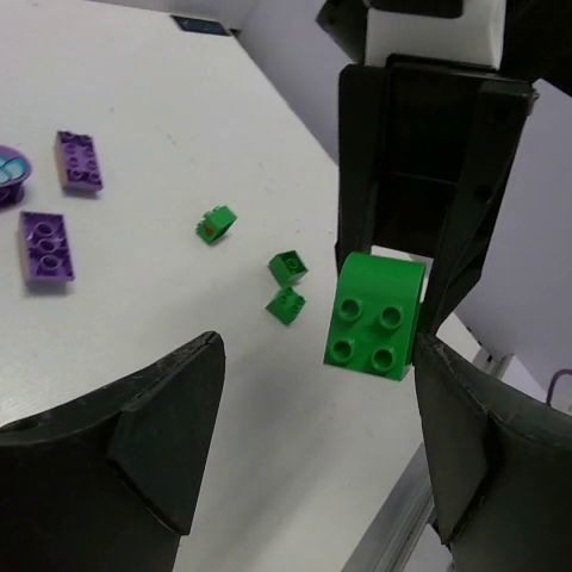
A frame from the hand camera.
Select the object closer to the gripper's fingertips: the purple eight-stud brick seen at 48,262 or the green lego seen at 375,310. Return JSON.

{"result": "green lego"}

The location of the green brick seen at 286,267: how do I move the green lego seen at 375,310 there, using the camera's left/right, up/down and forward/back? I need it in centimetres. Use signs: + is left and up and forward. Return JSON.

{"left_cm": 7.1, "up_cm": 3.4, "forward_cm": 35.6}

